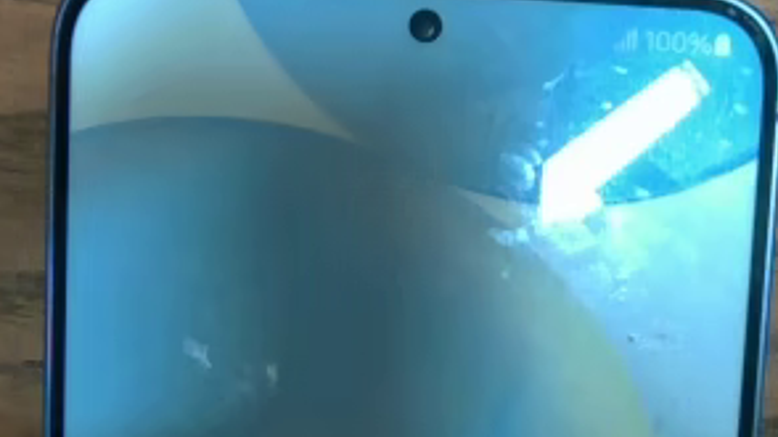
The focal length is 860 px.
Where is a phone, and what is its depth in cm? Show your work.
Pixel: (416, 184)
Opposite edges: (49, 356), (760, 373)
Size in the image = √((760 - 49)² + (373 - 356)²) = 711 px
Physical size ≈ 7.5 cm
Depth = focal length × physical size / size in the image = 860 × 7.5 / 711 = 9.1 cm
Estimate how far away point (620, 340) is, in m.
0.091
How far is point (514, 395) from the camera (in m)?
0.090
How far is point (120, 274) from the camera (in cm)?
8.7
